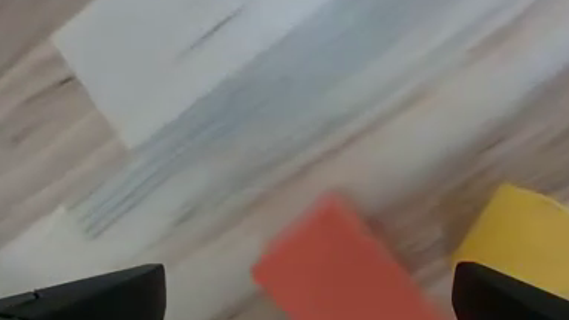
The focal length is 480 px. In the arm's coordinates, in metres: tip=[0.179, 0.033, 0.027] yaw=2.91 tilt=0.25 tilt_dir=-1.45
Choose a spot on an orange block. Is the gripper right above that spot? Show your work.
Orange block: at (332, 279)
Spot straight below the gripper: (311, 261)
Offset right in the picture ≈ 0.005 m
Offset up in the picture ≈ -0.005 m
Picture right, in the arm's axes = (cos(yaw), sin(yaw)) = (cos(2.91), sin(2.91)) = (-0.973, 0.230)
Picture up, in the arm's axes = (-sin(yaw), cos(yaw)) = (-0.230, -0.973)
Move = offset right · picture right + offset up · picture up = 0.005 · (-0.973, 0.230) + (-0.005) · (-0.230, -0.973) = (-0.004, 0.006) m
Goal = tip + move = (0.179, 0.033) + (-0.004, 0.006) = (0.175, 0.039) m
Length of the move = √((-0.004)² + 0.006²) = 0.007 m
Lined up (within 0.02 m)? 0.007 < 0.02, so yes
